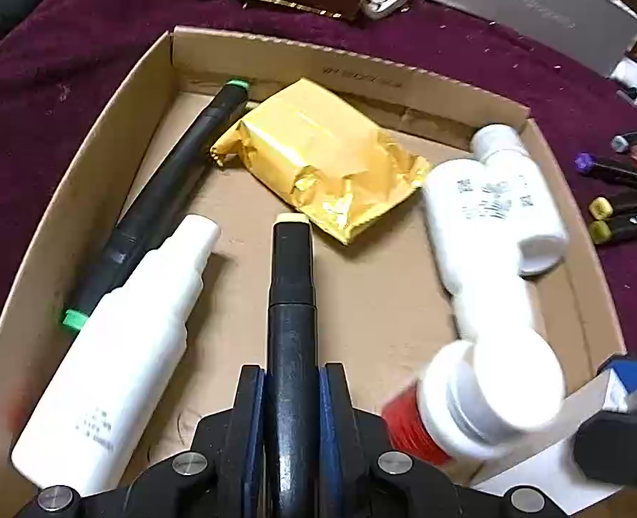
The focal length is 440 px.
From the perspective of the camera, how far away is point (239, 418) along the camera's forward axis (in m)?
0.092

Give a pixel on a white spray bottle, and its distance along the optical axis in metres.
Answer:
(121, 358), 0.104 metres

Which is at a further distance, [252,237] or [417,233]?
[417,233]

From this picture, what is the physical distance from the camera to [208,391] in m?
0.132

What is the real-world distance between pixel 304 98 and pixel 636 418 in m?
0.169

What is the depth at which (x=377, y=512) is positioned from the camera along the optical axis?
69 millimetres

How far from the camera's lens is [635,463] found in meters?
0.075

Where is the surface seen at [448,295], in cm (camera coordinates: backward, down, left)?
(-17.7, 1.5, -5.4)

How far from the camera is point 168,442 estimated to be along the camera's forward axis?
4.68 inches

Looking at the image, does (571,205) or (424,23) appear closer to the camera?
(571,205)

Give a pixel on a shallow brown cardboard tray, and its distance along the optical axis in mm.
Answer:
(114, 129), 150 mm

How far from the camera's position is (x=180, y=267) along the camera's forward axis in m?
0.129

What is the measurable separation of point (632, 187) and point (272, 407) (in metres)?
0.337

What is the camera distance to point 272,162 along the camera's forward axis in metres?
0.170

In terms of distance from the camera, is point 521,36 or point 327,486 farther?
point 521,36

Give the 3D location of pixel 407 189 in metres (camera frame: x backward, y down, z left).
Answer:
(-0.182, -0.029, -0.038)

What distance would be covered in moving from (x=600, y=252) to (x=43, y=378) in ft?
0.941

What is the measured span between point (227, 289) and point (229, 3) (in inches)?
9.55

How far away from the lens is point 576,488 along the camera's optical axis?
0.286ft

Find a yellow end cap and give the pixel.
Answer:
(292,219)

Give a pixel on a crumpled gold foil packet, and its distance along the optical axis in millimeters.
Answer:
(321, 154), 170 millimeters
